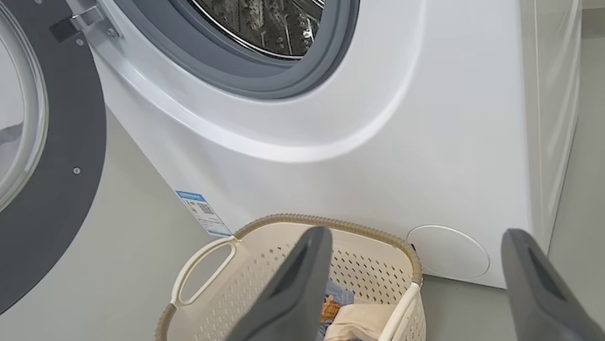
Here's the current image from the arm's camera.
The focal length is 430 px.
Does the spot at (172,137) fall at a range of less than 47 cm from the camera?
No.

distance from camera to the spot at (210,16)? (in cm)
54.9

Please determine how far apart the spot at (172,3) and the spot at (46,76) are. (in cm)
15.0

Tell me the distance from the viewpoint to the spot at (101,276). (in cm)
84.4

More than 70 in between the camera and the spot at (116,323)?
No.

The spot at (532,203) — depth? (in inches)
14.6

